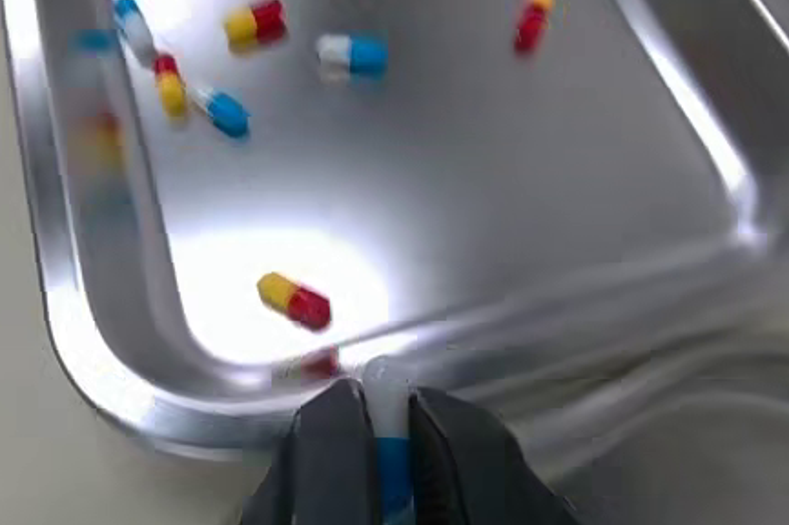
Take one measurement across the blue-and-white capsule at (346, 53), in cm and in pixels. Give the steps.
Physical size ≈ 2.3 cm
Edge pixels: (317, 51), (387, 58)
Apparent size = sqrt((387 - 317)^2 + (58 - 51)^2) = 70 px
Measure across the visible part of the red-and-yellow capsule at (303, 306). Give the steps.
Physical size ≈ 2.2 cm
Edge pixels: (257, 283), (331, 320)
Apparent size = sqrt((331 - 257)^2 + (320 - 283)^2) = 83 px
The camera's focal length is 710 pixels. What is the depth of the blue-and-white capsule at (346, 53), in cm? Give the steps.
Distance = focal length * physical size / apparent size = 710 * 2.3 / 70 = 23.3 cm
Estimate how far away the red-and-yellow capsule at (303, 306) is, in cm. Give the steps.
Distance = focal length * physical size / apparent size = 710 * 2.2 / 83 = 18.8 cm
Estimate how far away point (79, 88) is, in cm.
20.4
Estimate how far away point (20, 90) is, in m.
0.19
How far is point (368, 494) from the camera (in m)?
0.07
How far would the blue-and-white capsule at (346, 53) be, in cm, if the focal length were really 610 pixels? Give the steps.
Distance = focal length * physical size / apparent size = 610 * 2.3 / 70 = 20.0 cm
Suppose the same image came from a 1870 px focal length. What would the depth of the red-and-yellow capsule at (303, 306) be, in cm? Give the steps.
Distance = focal length * physical size / apparent size = 1870 * 2.2 / 83 = 49.6 cm
